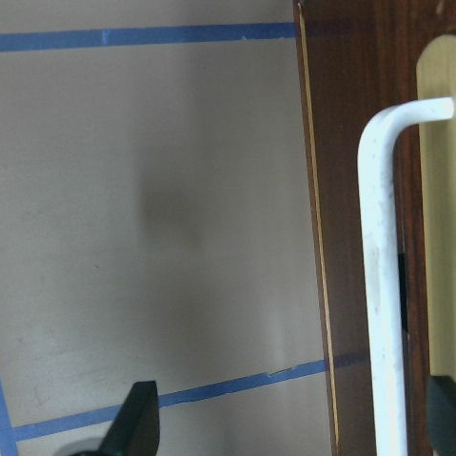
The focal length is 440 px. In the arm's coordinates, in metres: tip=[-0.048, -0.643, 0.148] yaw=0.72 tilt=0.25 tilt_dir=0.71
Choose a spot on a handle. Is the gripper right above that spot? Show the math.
Handle: at (382, 130)
Going straight down, the gripper lands at: (220, 290)
Offset right in the image ≈ 0.031 m
Offset up in the image ≈ 0.091 m
Image right, in the arm's axes = (cos(yaw), sin(yaw)) = (cos(0.72), sin(0.72)) = (0.752, 0.659)
Image up, in the arm's axes = (-sin(yaw), cos(yaw)) = (-0.659, 0.752)
Move = offset right × image right + offset up × image up = 0.031 × (0.752, 0.659) + 0.091 × (-0.659, 0.752) = (-0.037, 0.089) m
Goal = tip + move = (-0.048, -0.643) + (-0.037, 0.089) = (-0.085, -0.554) m
Length of the move = √((-0.037)² + 0.089²) = 0.096 m
Lined up (within 0.02 m)? 0.096 ≥ 0.02, so no
